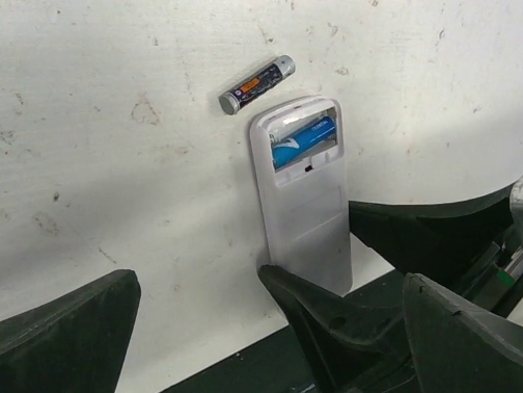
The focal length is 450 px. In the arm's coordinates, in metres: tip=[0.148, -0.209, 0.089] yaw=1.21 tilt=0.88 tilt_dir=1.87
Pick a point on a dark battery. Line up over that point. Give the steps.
Dark battery: at (279, 69)
Where the gripper would land: (153, 215)
Offset right in the image ≈ 0.068 m
Offset up in the image ≈ 0.061 m
Image right, in the arm's axes = (cos(yaw), sin(yaw)) = (cos(1.21), sin(1.21)) = (0.353, 0.936)
Image up, in the arm's axes = (-sin(yaw), cos(yaw)) = (-0.936, 0.353)
Move = offset right · image right + offset up · image up = 0.068 · (0.353, 0.936) + 0.061 · (-0.936, 0.353) = (-0.033, 0.085) m
Goal = tip + move = (0.148, -0.209) + (-0.033, 0.085) = (0.115, -0.124) m
Length of the move = √((-0.033)² + 0.085²) = 0.091 m
Lined up before moving (within 0.02 m)? 0.091 ≥ 0.02, so no
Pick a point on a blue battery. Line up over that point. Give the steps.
Blue battery: at (288, 149)
Where the gripper would land: (153, 215)
Offset right in the image ≈ 0.075 m
Offset up in the image ≈ 0.021 m
Image right, in the arm's axes = (cos(yaw), sin(yaw)) = (cos(1.21), sin(1.21)) = (0.353, 0.936)
Image up, in the arm's axes = (-sin(yaw), cos(yaw)) = (-0.936, 0.353)
Move = offset right · image right + offset up · image up = 0.075 · (0.353, 0.936) + 0.021 · (-0.936, 0.353) = (0.007, 0.078) m
Goal = tip + move = (0.148, -0.209) + (0.007, 0.078) = (0.155, -0.131) m
Length of the move = √(0.007² + 0.078²) = 0.078 m
Lined up before moving (within 0.02 m)? 0.078 ≥ 0.02, so no
